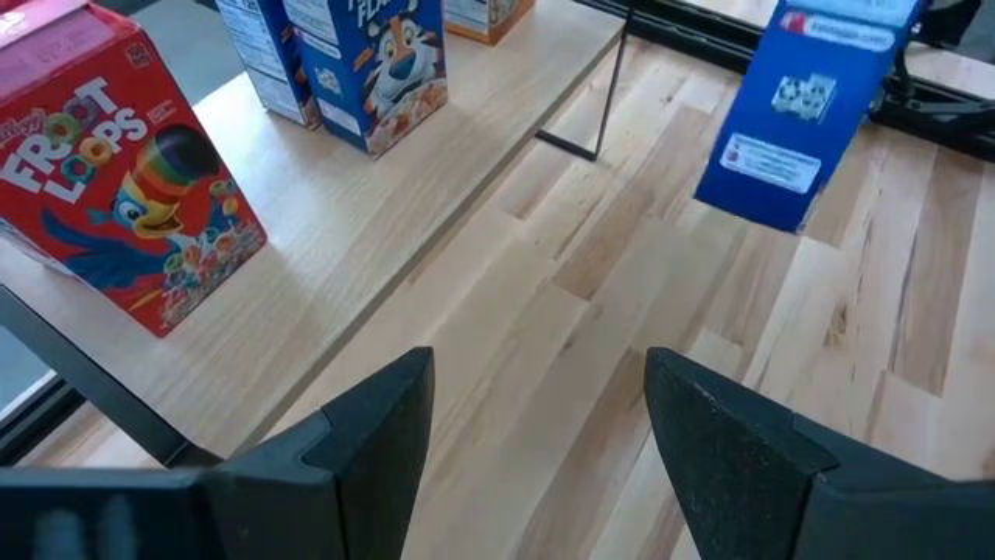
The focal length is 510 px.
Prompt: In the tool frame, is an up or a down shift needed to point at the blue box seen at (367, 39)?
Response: up

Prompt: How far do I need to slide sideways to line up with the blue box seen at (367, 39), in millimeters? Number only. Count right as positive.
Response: -77

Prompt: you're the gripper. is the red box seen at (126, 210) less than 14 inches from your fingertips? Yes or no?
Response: Yes.

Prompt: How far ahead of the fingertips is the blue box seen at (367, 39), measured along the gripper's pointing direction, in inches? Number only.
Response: 7.1

